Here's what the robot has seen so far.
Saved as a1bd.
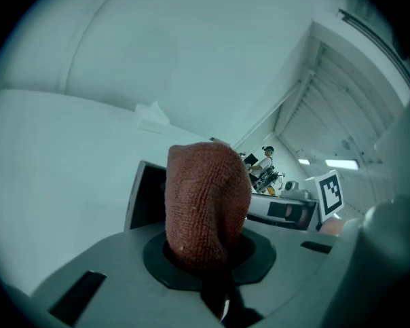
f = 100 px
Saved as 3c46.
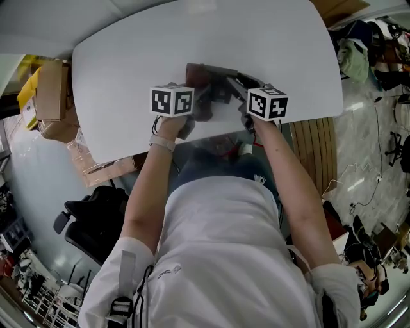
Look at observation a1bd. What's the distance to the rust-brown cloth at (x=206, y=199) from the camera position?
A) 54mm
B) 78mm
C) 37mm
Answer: A) 54mm
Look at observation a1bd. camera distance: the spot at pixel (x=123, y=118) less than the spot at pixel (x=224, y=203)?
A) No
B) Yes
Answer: A) No
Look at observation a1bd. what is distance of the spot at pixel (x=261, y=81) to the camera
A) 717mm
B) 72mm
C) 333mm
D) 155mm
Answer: A) 717mm
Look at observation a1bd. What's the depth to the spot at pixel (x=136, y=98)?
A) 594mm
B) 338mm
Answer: B) 338mm
